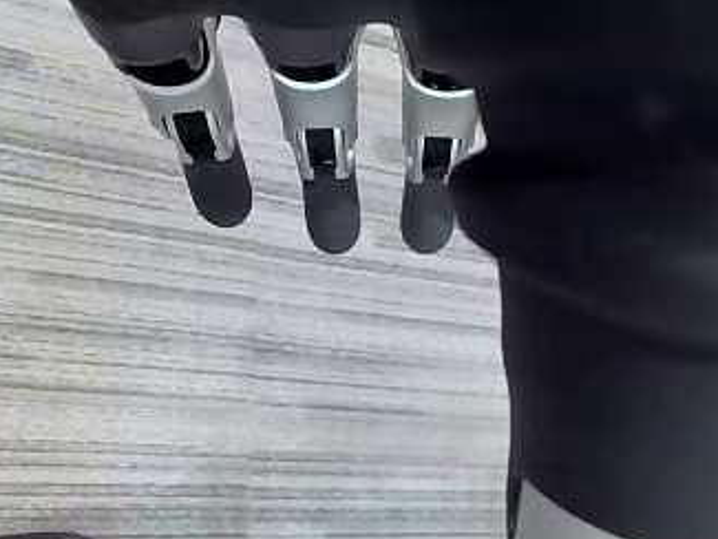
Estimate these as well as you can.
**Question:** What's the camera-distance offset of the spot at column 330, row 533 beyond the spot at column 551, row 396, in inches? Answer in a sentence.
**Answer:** The spot at column 330, row 533 sits deeper in the scene than the spot at column 551, row 396, by 21.0 inches.

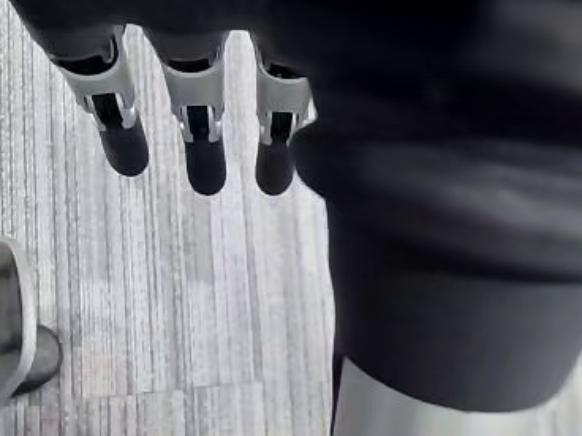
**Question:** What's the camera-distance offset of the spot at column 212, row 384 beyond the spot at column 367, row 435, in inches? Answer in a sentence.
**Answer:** The spot at column 212, row 384 sits deeper in the scene than the spot at column 367, row 435, by 16.2 inches.

